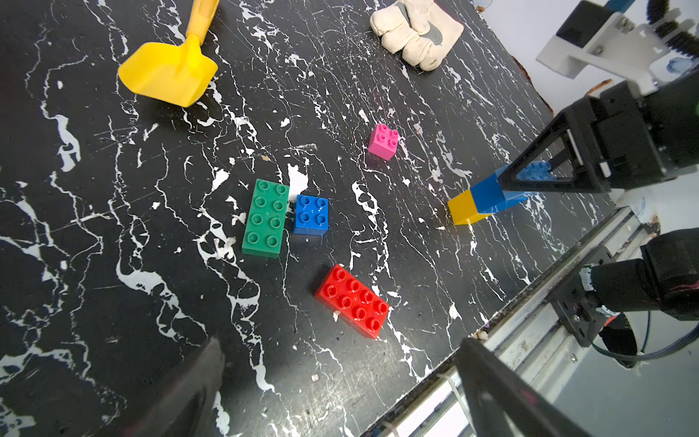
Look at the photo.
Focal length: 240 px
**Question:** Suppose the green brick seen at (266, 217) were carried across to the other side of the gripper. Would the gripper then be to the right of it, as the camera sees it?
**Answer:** no

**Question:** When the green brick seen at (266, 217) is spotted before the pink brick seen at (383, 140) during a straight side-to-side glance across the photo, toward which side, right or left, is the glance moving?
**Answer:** right

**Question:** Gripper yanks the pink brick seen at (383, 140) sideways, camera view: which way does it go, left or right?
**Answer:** left

